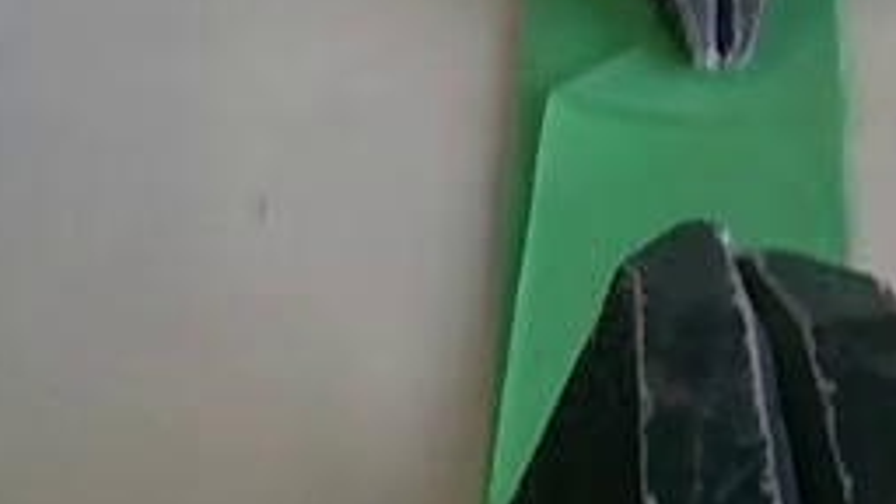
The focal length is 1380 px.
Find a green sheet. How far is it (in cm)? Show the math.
Pixel: (635, 145)
Endpoints: (513, 188), (845, 215)
Apparent size = √((845 - 513)² + (215 - 188)²) = 333 px
Physical size ≈ 3.8 cm
Depth = focal length · physical size / apparent size = 1380 · 3.8 / 333 = 15.7 cm
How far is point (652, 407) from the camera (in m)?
0.070
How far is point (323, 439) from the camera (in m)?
0.140
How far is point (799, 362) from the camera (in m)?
0.074
